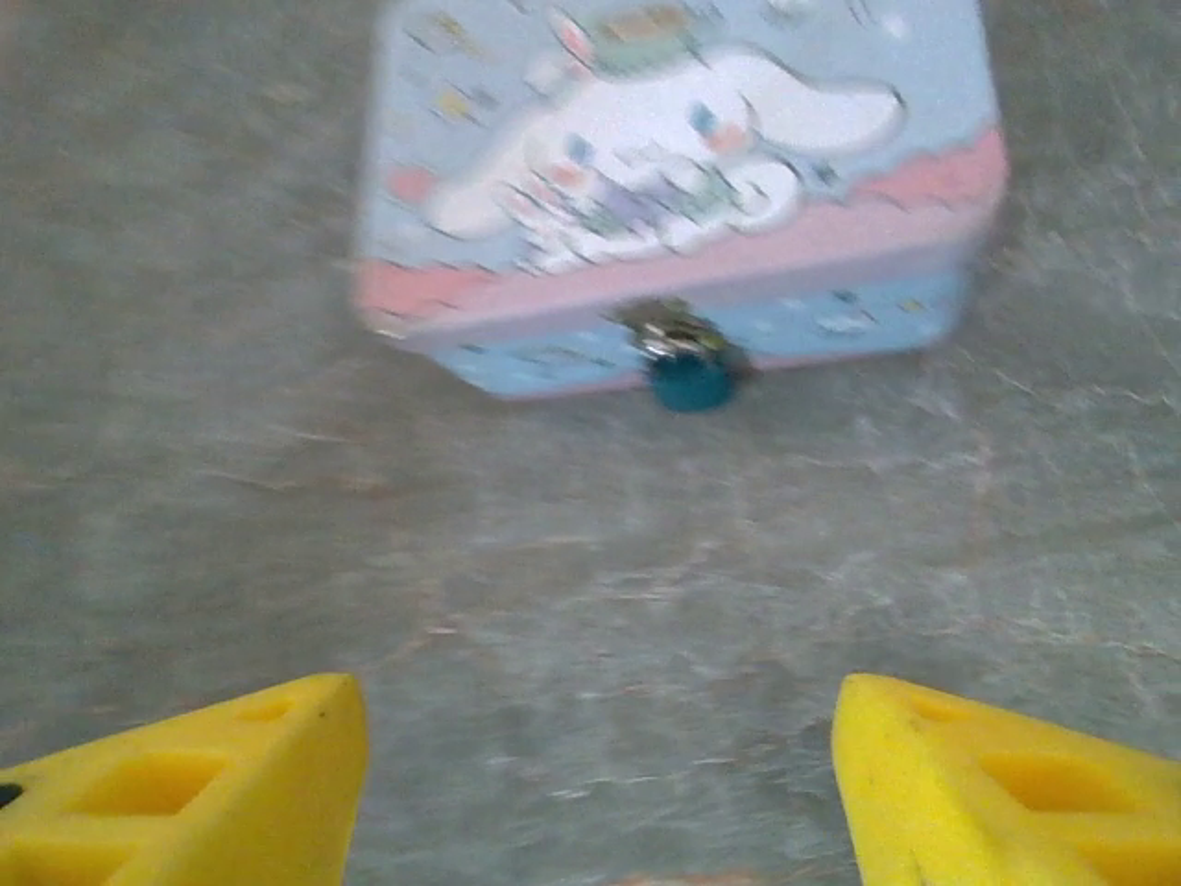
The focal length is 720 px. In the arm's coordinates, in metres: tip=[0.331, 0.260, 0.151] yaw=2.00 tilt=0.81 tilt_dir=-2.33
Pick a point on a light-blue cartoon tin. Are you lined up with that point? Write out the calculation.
Light-blue cartoon tin: at (683, 167)
Going straight down, the gripper lands at: (768, 674)
Gap right in the picture ≈ -0.002 m
Gap up in the picture ≈ 0.126 m
Picture right, in the arm's axes = (cos(yaw), sin(yaw)) = (cos(2.00), sin(2.00)) = (-0.416, 0.909)
Picture up, in the arm's axes = (-sin(yaw), cos(yaw)) = (-0.909, -0.416)
Move = gap right · picture right + gap up · picture up = -0.002 · (-0.416, 0.909) + 0.126 · (-0.909, -0.416) = (-0.114, -0.054) m
Goal = tip + move = (0.331, 0.260) + (-0.114, -0.054) = (0.217, 0.206) m
Length of the move = √((-0.114)² + (-0.054)²) = 0.126 m
Lined up (within 0.02 m)? 0.126 ≥ 0.02, so no
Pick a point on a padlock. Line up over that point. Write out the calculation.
Padlock: at (692, 381)
Going straight down, the gripper lands at: (768, 674)
Gap right in the picture ≈ -0.014 m
Gap up in the picture ≈ 0.088 m
Picture right, in the arm's axes = (cos(yaw), sin(yaw)) = (cos(2.00), sin(2.00)) = (-0.416, 0.909)
Picture up, in the arm's axes = (-sin(yaw), cos(yaw)) = (-0.909, -0.416)
Move = gap right · picture right + gap up · picture up = -0.014 · (-0.416, 0.909) + 0.088 · (-0.909, -0.416) = (-0.074, -0.049) m
Goal = tip + move = (0.331, 0.260) + (-0.074, -0.049) = (0.257, 0.211) m
Length of the move = √((-0.074)² + (-0.049)²) = 0.089 m
Lined up already (within 0.02 m)? 0.089 ≥ 0.02, so no
